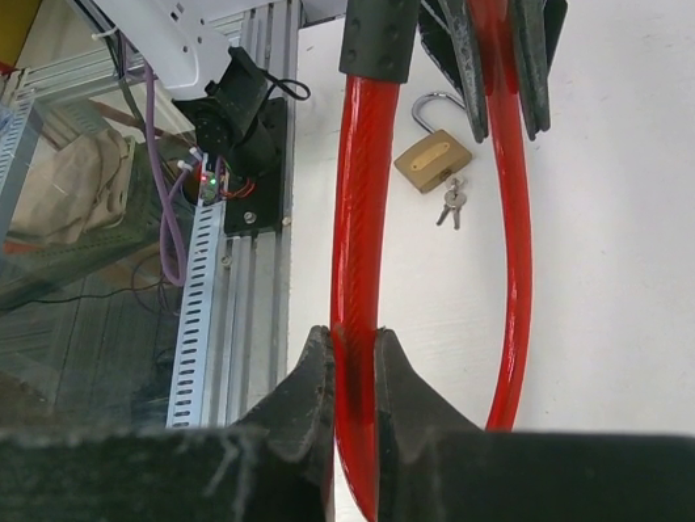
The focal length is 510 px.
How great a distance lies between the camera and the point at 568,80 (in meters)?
0.555

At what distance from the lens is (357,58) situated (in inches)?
4.53

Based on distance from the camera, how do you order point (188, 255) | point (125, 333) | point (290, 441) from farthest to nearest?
point (125, 333), point (188, 255), point (290, 441)

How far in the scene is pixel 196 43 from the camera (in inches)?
18.42

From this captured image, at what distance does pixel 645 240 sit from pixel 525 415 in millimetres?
193

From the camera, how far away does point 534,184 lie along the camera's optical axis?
1.662ft

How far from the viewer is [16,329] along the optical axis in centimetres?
77.4

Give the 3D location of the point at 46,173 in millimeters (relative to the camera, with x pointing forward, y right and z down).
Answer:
(1012, -586, -169)

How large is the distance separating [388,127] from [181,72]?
41.1cm

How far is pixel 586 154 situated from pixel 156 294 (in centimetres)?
72.5

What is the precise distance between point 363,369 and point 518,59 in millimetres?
118

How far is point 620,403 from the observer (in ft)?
1.282

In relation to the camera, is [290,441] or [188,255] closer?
[290,441]

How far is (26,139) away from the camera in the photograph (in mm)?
824

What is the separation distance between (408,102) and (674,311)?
361 mm

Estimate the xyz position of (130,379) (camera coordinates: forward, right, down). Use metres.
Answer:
(0.816, -0.346, 0.190)

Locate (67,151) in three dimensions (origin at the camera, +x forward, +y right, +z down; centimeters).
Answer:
(102.6, -55.2, -21.6)

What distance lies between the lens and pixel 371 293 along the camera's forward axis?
0.129 meters

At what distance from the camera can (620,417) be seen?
15.21 inches

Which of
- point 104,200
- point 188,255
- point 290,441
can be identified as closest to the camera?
point 290,441

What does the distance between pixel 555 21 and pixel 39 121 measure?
891 mm

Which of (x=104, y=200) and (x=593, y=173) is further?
(x=104, y=200)
